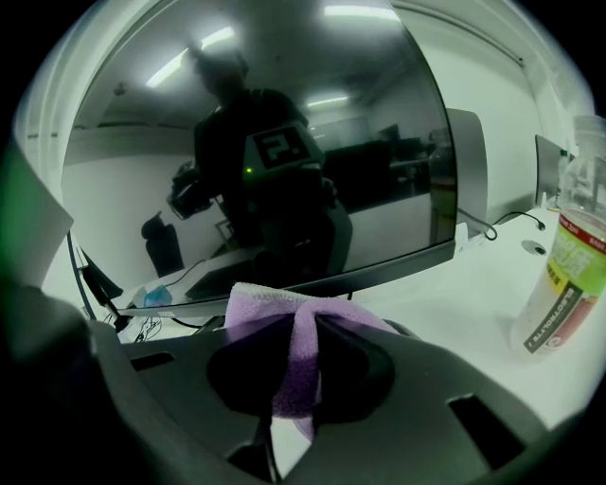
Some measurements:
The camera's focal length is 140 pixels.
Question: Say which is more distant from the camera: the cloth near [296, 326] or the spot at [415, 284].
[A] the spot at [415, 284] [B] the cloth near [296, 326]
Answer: A

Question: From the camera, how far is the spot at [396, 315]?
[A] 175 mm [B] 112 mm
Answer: A

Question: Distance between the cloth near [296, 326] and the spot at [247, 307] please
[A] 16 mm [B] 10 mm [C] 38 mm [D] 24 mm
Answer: C

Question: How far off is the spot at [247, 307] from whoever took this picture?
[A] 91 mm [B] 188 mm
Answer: A

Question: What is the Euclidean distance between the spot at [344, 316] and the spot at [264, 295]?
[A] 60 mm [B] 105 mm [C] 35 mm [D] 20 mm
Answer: A

